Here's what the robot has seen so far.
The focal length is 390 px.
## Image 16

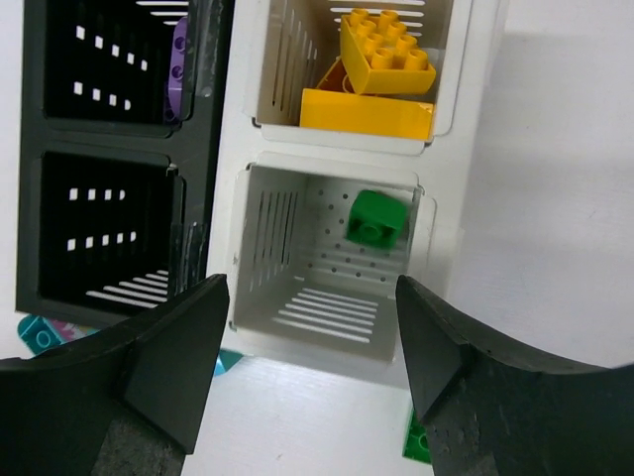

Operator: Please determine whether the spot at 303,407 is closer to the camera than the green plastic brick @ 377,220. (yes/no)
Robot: No.
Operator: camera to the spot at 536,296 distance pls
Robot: Approx. 27.2 cm.
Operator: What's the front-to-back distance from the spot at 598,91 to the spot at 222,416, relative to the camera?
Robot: Approx. 7.8 cm.
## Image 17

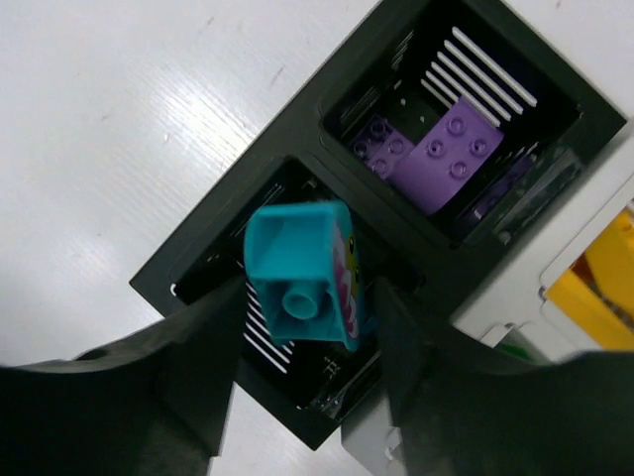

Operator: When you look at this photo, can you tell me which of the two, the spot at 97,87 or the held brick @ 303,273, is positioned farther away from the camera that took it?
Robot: The spot at 97,87.
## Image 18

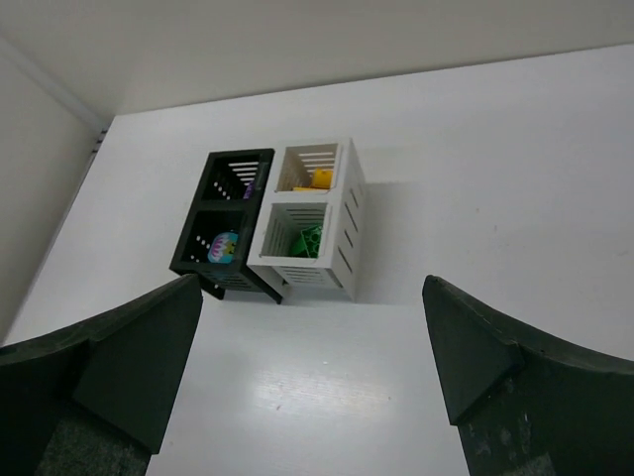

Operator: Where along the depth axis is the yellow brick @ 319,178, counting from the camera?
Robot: Approx. 54.9 cm.
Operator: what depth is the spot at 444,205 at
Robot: Approx. 57.3 cm.
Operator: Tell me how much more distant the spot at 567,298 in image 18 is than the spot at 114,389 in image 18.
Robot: Approx. 37.6 cm.
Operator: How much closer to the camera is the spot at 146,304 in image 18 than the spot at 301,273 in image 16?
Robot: 17.0 cm.
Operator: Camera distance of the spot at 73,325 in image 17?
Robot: Approx. 29.6 cm.
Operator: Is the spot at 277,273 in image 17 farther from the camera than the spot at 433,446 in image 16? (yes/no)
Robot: Yes.
